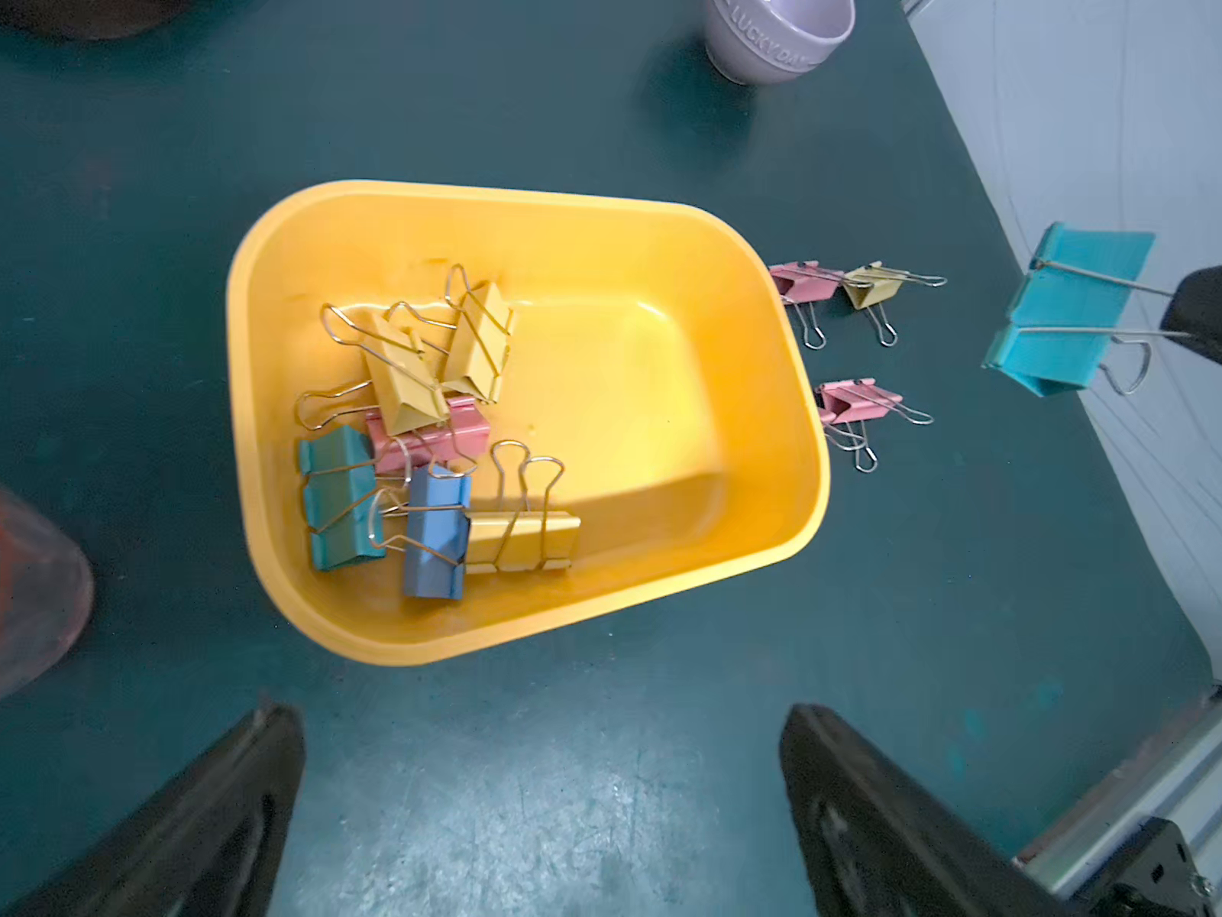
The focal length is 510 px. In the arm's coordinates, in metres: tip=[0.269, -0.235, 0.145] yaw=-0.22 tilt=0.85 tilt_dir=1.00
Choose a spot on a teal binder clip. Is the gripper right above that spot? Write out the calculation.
Teal binder clip: at (1067, 309)
Going straight down, the gripper lands at: (424, 673)
Offset right in the picture ≈ 0.176 m
Offset up in the picture ≈ 0.109 m
Picture right, in the arm's axes = (cos(yaw), sin(yaw)) = (cos(-0.22), sin(-0.22)) = (0.976, -0.218)
Picture up, in the arm's axes = (-sin(yaw), cos(yaw)) = (0.218, 0.976)
Move = offset right × picture right + offset up × picture up = 0.176 × (0.976, -0.218) + 0.109 × (0.218, 0.976) = (0.196, 0.068) m
Target = tip + move = (0.269, -0.235) + (0.196, 0.068) = (0.465, -0.167) m
Distance to move = √(0.196² + 0.068²) = 0.207 m
Lined up (within 0.02 m)? 0.207 ≥ 0.02, so no
